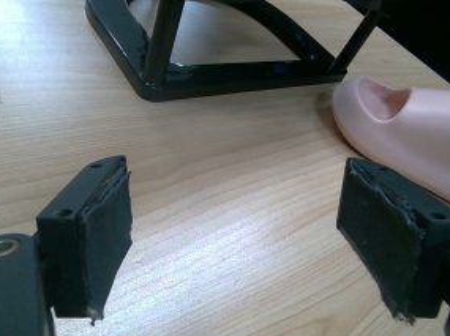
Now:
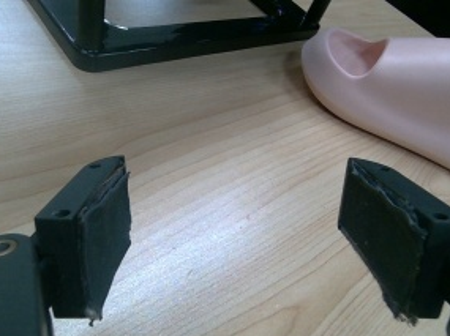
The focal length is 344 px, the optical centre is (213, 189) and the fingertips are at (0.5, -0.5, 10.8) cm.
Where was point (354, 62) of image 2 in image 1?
[379, 106]
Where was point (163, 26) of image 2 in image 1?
[214, 64]
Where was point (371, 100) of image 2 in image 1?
[395, 142]
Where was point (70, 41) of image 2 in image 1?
[136, 74]
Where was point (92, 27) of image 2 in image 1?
[157, 63]
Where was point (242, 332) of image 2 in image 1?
out of view
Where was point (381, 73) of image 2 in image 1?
[404, 119]
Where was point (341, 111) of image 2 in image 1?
[366, 150]
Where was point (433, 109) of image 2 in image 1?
out of view
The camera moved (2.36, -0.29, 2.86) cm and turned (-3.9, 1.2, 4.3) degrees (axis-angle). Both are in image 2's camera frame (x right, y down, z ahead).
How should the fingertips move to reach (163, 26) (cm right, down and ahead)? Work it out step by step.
In image 1: (214, 64)
Lens distortion: small
Without the rotation = (214, 64) rotated by (3.9, -1.2, -4.3) degrees = (196, 37)
Disparity in x = 196 - 163 = 33 px
Pixels from centre = 196 - 213 = -17 px
Depth = (focal length * move right - pixels from centre * move ahead) / disparity = (344 * 2.36 - (-17) * 2.86) / 33 = (811.84 - (-48.62)) / 33 = 860.46 / 33 = 26.1 cm
Right of the camera = (x - centre x) * depth / focal length = (163 - 213) * 26.1 / 344 = -3.8 cm
Down from the camera = (y - centre y) * depth / focal length = (26 - 189) * 26.1 / 344 = -12.4 cm
Offset = (right, down, depth) - fingertips = (-3.8, -12.4, 26.1) - (0.5, -0.5, 10.8) = (-4.3, -11.9, 15.3) cm
Between the fingers? no
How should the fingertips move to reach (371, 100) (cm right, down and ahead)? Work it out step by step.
In image 1: (395, 142)
Lens distortion: small
Without the rotation = (395, 142) rotated by (3.9, -1.2, -4.3) degrees = (383, 105)
Disparity in x = 383 - 371 = 12 px
Pixels from centre = 383 - 213 = 170 px
Depth = (focal length * move right - pixels from centre * move ahead) / disparity = (344 * 2.36 - 170 * 2.86) / 12 = (811.84 - 486.2) / 12 = 325.64 / 12 = 27.1 cm
Right of the camera = (x - centre x) * depth / focal length = (371 - 213) * 27.1 / 344 = 12.4 cm
Down from the camera = (y - centre y) * depth / focal length = (100 - 189) * 27.1 / 344 = -7.0 cm
Offset = (right, down, depth) - fingertips = (12.4, -7.0, 27.1) - (0.5, -0.5, 10.8) = (11.9, -6.5, 16.3) cm
Between the fingers? no
